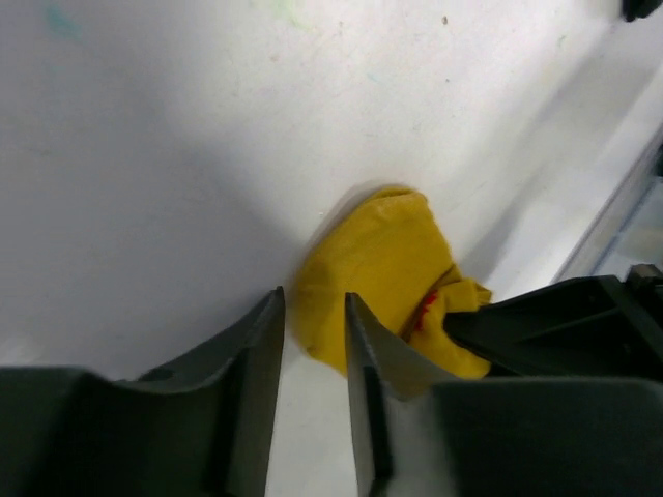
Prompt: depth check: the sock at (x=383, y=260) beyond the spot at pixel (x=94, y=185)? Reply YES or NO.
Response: YES.

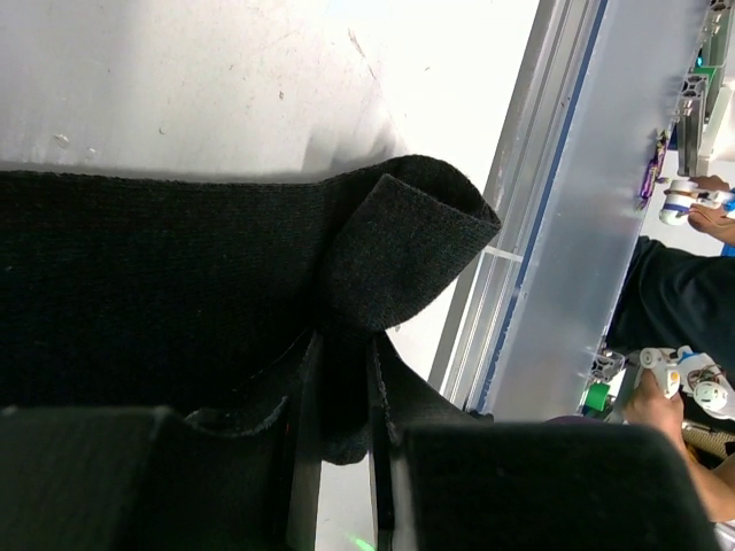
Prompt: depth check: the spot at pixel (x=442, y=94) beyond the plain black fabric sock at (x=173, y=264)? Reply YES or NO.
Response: YES.

